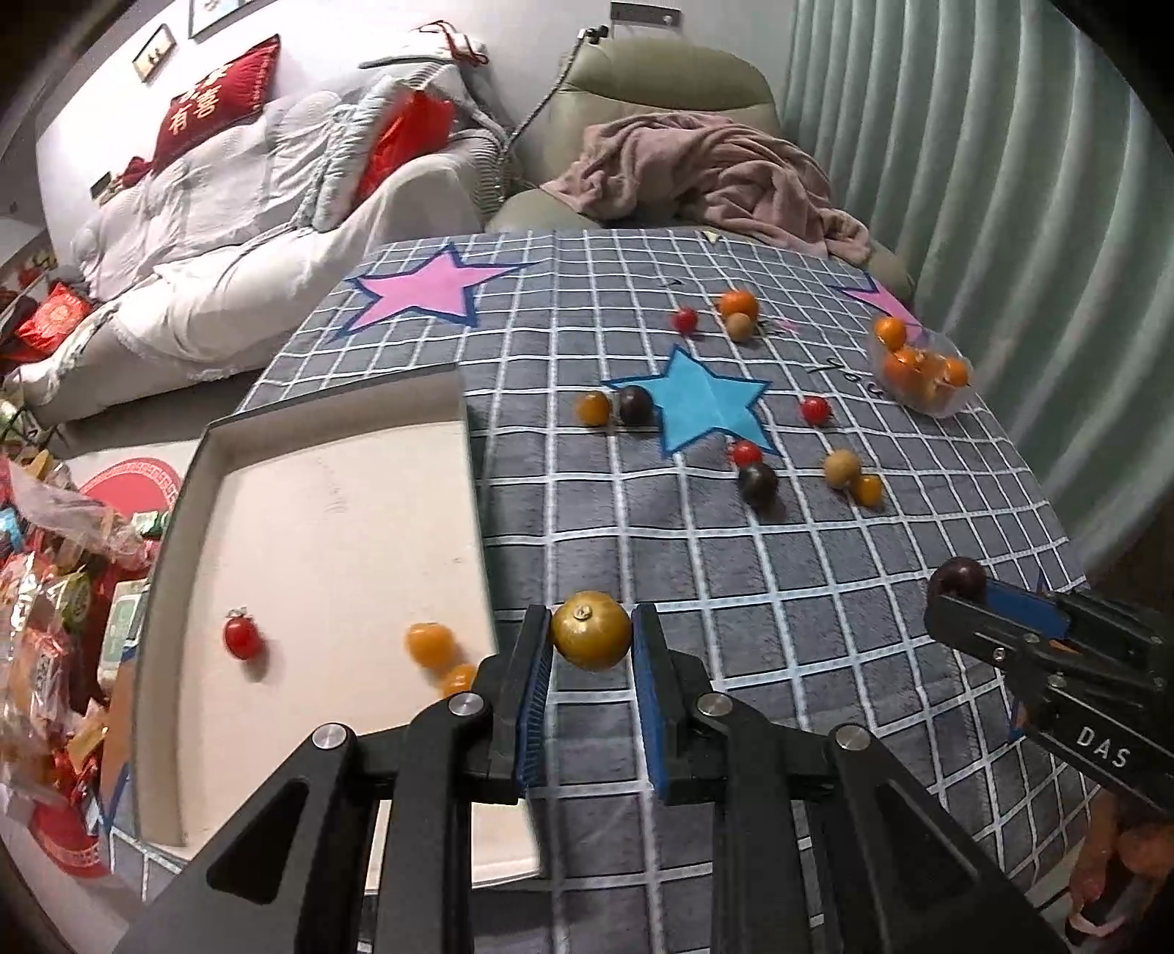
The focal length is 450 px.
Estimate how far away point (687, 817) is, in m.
0.15
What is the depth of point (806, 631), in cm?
20.9
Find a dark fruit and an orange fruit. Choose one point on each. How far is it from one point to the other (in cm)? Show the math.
Dark fruit: pixel (756, 478), depth ≈ 24.8 cm
Orange fruit: pixel (890, 329), depth ≈ 33.5 cm
Difference in the image plane ≈ 23.7 cm
Depth difference = 33.5 − 24.8 = 8.7 cm
Straight-line distance = √(difference in the image plane² + depth difference²) = √(23.7² + 8.7²) = 25.2 cm
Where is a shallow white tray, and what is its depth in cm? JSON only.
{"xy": [328, 511], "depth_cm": 24.1}
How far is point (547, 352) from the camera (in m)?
0.35
